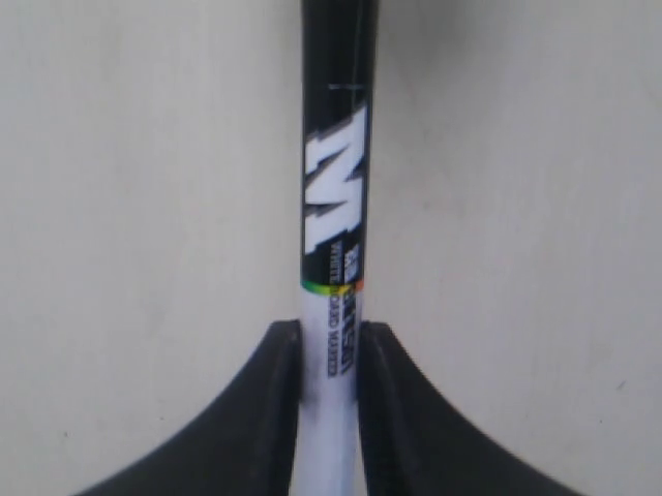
1. Distance of point (x=449, y=427) from the lens in cm?
7.6 centimetres
2. Point (x=537, y=215): less than 38 centimetres from camera?
yes
3. Check which of point (x=313, y=64) and point (x=115, y=40) is farther from the camera.
point (x=115, y=40)
4. Estimate the camera's range to point (x=633, y=317). Measure in cm.
17.5 centimetres
5. Compute the depth of point (x=331, y=362) in camera coordinates. Measure in cm.
10.6 centimetres
6. Estimate, in the real 3D scene, the distance from point (x=537, y=215) to point (x=313, y=64). Measure in cm.
10.4 centimetres
7. If I'm looking through this camera, how far away is point (x=38, y=399) in cm?
20.5 centimetres
8. How far is point (x=38, y=399) to point (x=449, y=427) in cm?
19.0 centimetres
